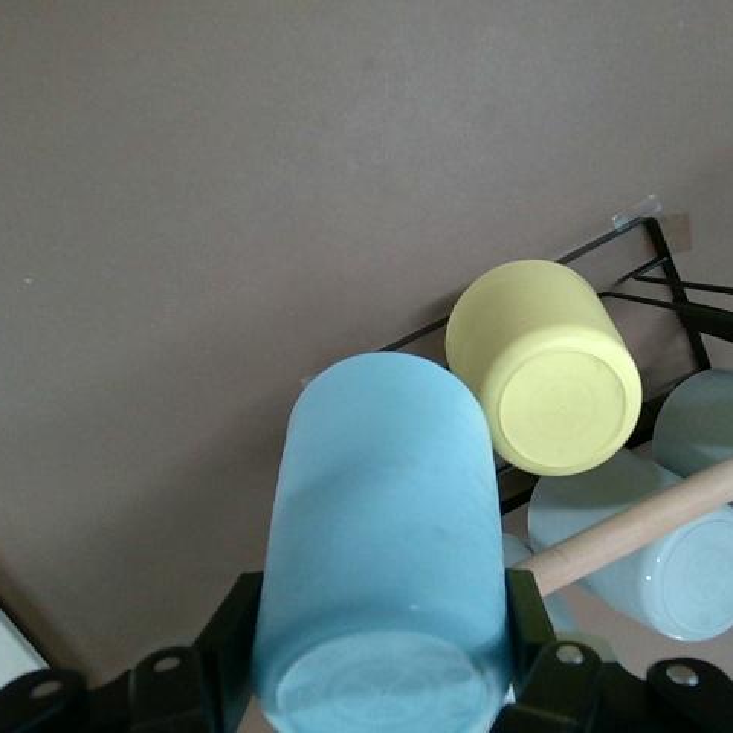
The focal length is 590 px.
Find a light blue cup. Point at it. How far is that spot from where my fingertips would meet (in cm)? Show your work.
Where the fingertips would meet: at (387, 596), depth ≈ 16.4 cm
Light blue cup: at (384, 637), depth ≈ 11.9 cm
Forward = object depth - fingertip depth = 11.9 - 16.4 = -4.5 cm
Right of the fingertips ≈ 0.2 cm
Down from the fingertips ≈ -0.9 cm
Straight-line distance = √(forward² + right² + down²) = √((-4.5)² + 0.2² + (-0.9)²) = 4.6 cm
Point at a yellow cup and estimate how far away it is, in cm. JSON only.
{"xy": [536, 347], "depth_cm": 19.5}
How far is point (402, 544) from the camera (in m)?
0.132
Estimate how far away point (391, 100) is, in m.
0.324
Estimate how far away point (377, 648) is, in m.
0.120
